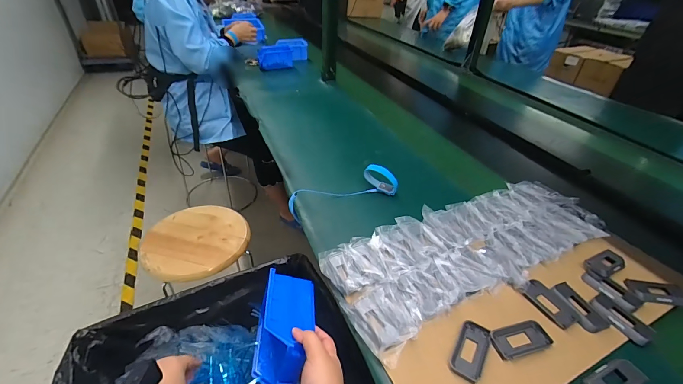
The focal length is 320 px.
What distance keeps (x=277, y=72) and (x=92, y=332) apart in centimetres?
107.5

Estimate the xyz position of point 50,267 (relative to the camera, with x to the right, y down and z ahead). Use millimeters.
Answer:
(-1168, 302, 1298)

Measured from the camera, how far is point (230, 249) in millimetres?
923

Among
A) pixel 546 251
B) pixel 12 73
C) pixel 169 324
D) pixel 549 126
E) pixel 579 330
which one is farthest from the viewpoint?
pixel 12 73

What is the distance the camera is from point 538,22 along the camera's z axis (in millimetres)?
1863

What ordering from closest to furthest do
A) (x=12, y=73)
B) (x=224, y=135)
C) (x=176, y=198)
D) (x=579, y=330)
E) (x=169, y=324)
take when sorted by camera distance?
(x=579, y=330) < (x=169, y=324) < (x=224, y=135) < (x=176, y=198) < (x=12, y=73)

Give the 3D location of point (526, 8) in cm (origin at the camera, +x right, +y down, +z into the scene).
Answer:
(105.7, -105.0, 184.5)

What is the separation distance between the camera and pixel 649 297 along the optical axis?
1.572 feet

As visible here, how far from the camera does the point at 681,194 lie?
73.5cm

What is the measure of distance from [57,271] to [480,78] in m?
1.953

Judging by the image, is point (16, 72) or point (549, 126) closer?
point (549, 126)

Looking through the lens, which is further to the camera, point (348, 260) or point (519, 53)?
point (519, 53)

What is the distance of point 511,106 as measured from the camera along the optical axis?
133.0 centimetres

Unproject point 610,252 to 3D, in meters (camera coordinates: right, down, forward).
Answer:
(0.458, 0.103, 0.549)

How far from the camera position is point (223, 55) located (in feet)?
4.161

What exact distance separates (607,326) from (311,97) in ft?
3.230

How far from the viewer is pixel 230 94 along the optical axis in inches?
53.92

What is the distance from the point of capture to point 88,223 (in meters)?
1.495

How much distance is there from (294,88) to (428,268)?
90.9cm

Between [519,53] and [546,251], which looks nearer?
[546,251]

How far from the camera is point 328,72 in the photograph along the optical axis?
3.934 ft

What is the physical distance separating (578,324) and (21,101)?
2797mm

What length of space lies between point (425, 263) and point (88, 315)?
50.41 inches
